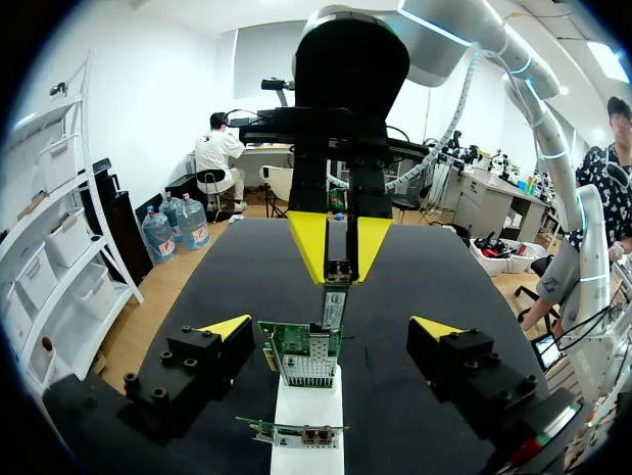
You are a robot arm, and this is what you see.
### From where the camera is, is the slim silver optical module at (334,306) the more distant one compared to the point at (401,233)? Answer yes or no.
no

### How far back from the point at (470,151) is the point at (486,105) along the optical axis? No need to be exact.
Along the optical axis, the point at (486,105) is offset behind the point at (470,151) by 0.4 m.

### Let me know the depth of the point at (274,159). No need to be exact.
Looking through the camera, the point at (274,159) is about 2.6 m away.

